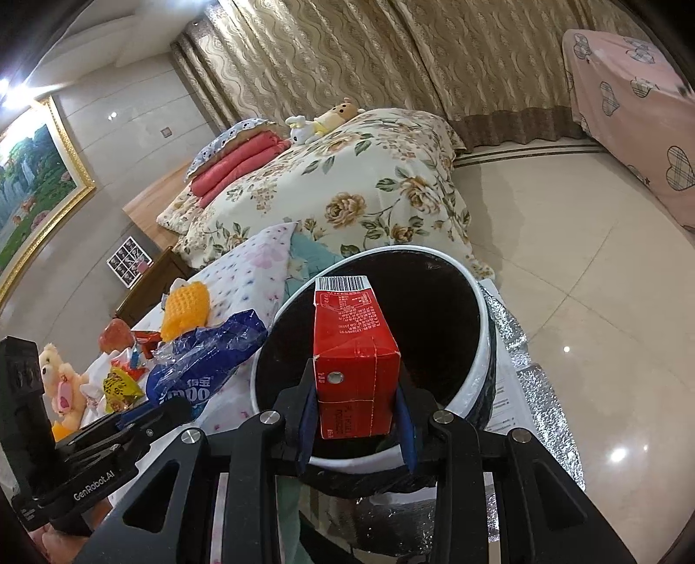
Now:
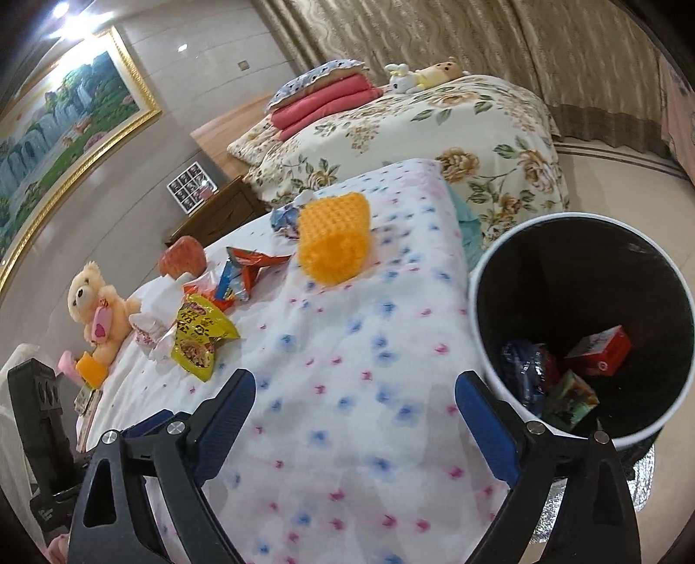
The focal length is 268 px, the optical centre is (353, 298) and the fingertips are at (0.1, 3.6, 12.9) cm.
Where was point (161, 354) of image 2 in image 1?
[101, 411]
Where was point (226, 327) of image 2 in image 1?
[135, 388]
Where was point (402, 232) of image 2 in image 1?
[228, 305]
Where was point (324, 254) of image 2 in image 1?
[172, 333]
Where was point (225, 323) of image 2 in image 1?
[134, 385]
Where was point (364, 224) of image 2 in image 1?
[199, 306]
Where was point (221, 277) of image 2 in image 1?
[133, 352]
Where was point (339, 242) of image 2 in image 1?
[178, 324]
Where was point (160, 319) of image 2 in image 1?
[100, 386]
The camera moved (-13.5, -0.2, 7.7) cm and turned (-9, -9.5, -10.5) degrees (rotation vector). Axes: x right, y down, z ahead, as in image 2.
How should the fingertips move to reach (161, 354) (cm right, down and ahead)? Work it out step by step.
In image 1: (101, 411)
Lens distortion: too large to triangulate
Estimated depth ≈ 22.4 cm
Right of the camera ≈ -20.1 cm
Down from the camera ≈ 5.9 cm
From the fingertips = (right, down, depth) - fingertips = (-20.1, 5.9, 22.4) - (0.1, 3.6, 12.9) = (-20.2, 2.3, 9.5) cm
Would closing now pinch that exact spot? no
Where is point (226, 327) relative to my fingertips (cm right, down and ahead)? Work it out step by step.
In image 1: (135, 388)
Lens distortion: too large to triangulate
Estimated depth ≈ 22.0 cm
Right of the camera ≈ -11.4 cm
Down from the camera ≈ 2.6 cm
From the fingertips = (right, down, depth) - fingertips = (-11.4, 2.6, 22.0) - (0.1, 3.6, 12.9) = (-11.5, -1.0, 9.1) cm
Would closing now pinch that exact spot? no
